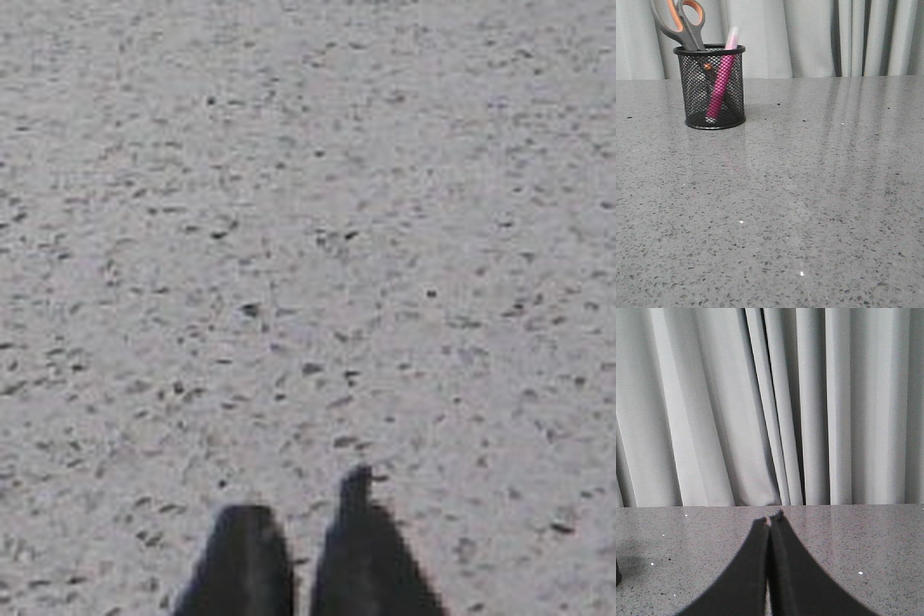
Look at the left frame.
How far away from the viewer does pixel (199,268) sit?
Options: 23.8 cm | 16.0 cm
23.8 cm
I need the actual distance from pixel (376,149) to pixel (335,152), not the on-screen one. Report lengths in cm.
0.8 cm
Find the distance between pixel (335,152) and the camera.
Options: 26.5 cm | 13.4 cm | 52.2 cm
26.5 cm
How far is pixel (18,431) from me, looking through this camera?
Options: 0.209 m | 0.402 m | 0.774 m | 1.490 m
0.209 m
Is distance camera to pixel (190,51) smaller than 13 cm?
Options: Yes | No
No
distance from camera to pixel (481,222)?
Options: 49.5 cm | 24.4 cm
24.4 cm
